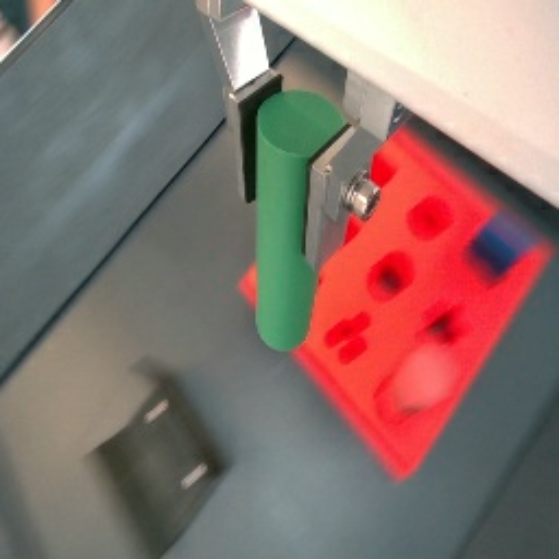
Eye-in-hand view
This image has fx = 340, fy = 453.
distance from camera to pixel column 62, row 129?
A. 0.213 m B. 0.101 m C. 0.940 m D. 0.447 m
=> D
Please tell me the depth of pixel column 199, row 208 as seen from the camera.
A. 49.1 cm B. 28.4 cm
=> A
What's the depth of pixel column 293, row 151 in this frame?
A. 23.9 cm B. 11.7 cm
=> B
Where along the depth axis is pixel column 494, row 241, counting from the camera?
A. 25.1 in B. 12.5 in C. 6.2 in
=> B
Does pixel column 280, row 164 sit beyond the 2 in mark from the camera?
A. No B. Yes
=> B
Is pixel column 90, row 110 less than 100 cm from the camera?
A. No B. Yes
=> B
